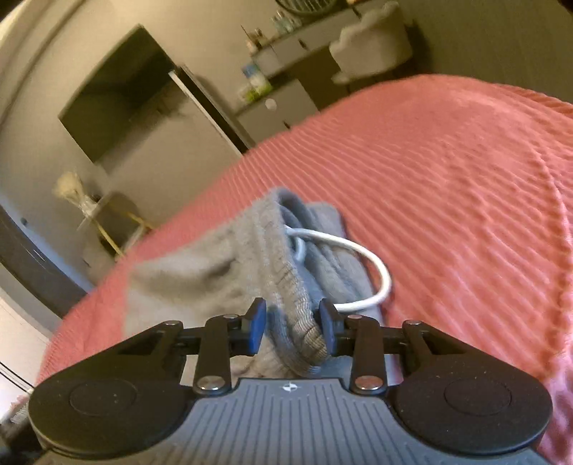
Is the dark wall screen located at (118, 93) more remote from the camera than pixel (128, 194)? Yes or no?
No.
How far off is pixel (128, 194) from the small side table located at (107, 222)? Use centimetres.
Looks like 33.4 centimetres.
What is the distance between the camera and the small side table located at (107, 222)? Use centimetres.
About 196.9 centimetres from the camera.
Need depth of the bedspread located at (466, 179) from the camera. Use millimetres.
Maybe 234 millimetres.
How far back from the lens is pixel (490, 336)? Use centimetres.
Estimated at 14.5 centimetres.
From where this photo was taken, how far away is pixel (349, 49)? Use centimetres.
Its depth is about 102.5 centimetres.
